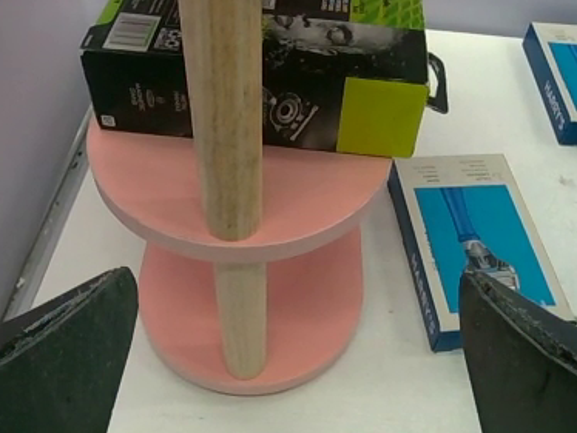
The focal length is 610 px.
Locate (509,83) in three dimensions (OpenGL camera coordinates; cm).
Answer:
(26.5, 15.9, -71.0)

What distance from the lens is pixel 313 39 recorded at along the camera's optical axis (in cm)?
32.5

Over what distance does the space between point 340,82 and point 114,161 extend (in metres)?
0.131

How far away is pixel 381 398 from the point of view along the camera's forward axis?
0.458 metres

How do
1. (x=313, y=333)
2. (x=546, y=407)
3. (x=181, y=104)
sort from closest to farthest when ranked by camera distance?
(x=546, y=407), (x=181, y=104), (x=313, y=333)

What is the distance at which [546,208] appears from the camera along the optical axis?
0.584 meters

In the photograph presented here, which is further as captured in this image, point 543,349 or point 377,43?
point 377,43

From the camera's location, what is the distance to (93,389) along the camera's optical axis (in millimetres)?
122

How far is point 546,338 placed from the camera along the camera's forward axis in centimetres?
9.6

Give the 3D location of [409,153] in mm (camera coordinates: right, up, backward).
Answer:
(69, 36, -342)

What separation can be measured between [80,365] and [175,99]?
0.235m

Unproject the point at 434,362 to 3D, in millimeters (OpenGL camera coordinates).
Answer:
(116, -116, -477)

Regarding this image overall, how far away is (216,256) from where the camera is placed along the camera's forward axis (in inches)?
12.23

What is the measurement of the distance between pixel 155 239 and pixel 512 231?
33.5cm

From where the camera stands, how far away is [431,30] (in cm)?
78.1

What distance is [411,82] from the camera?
0.306 metres

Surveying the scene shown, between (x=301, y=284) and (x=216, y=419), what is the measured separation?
12.1 centimetres

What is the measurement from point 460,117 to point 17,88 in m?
0.447

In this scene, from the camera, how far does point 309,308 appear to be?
476 mm

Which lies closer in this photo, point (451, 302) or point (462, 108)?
point (451, 302)

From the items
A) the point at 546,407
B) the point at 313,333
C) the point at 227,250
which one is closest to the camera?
the point at 546,407

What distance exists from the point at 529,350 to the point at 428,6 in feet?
2.428

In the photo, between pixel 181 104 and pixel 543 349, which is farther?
pixel 181 104
